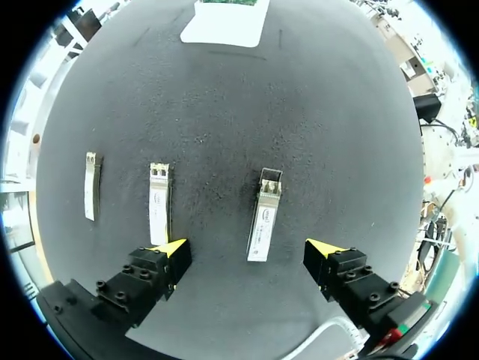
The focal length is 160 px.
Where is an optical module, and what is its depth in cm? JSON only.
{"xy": [263, 214], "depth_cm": 9.9}
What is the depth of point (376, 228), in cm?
12.6
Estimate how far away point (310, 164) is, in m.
0.11
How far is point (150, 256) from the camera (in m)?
0.07
